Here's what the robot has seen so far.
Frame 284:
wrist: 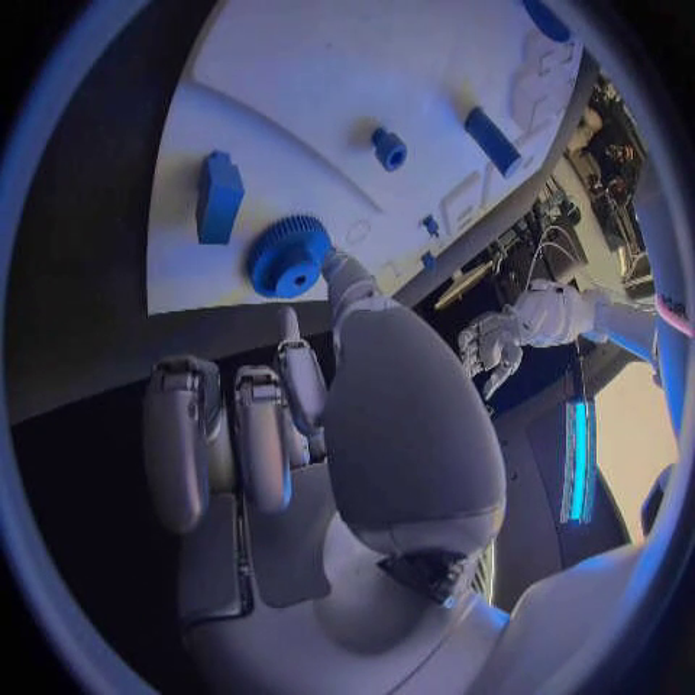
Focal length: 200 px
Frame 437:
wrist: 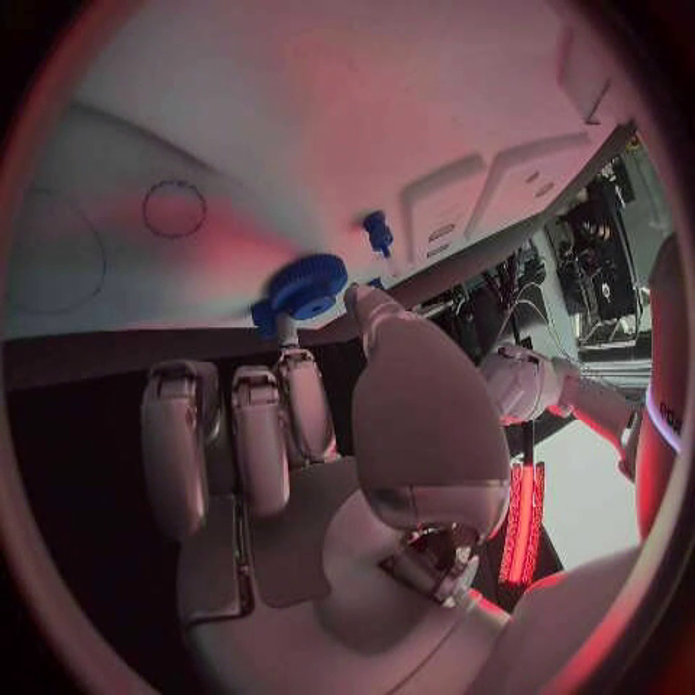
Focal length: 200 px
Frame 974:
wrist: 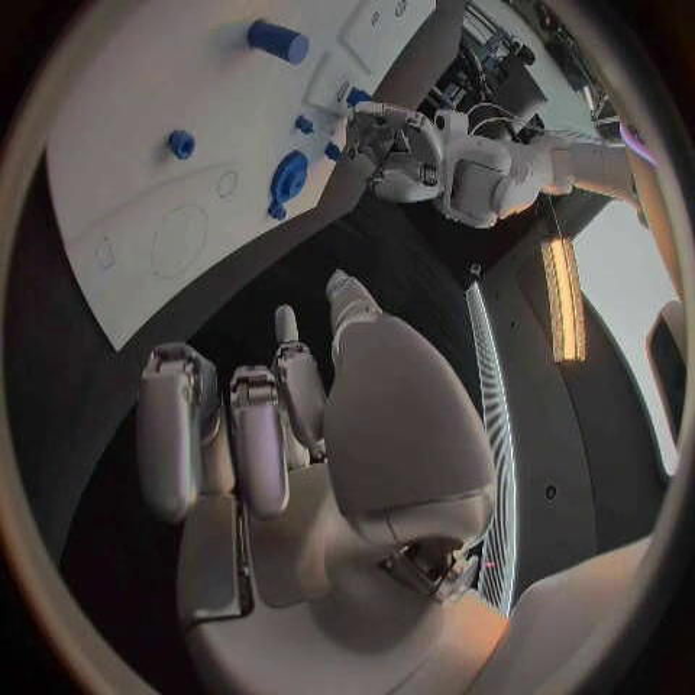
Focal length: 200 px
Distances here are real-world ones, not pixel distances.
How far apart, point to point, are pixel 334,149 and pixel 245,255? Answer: 7.7 in
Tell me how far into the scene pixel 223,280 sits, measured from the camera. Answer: 10.1 in
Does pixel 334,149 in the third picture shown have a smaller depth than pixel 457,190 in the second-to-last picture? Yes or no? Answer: No
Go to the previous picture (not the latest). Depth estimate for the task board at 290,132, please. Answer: 1.8 in
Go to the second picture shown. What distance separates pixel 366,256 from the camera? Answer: 6.1 in
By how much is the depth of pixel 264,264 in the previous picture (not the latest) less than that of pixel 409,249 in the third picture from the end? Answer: 5.4 in
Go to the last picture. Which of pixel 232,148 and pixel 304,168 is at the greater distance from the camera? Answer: Pixel 304,168
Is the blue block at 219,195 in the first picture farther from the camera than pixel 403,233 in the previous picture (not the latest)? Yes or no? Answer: No
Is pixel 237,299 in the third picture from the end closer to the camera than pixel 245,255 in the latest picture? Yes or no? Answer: Yes
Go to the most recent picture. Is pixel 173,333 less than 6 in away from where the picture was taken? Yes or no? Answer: No
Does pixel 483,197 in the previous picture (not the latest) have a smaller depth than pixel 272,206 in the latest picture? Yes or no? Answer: Yes
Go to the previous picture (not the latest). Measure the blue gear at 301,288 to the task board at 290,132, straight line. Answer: 3.4 in
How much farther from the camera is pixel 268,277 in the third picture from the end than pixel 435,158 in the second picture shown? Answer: 1.8 in
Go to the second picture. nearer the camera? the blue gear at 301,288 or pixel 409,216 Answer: Pixel 409,216
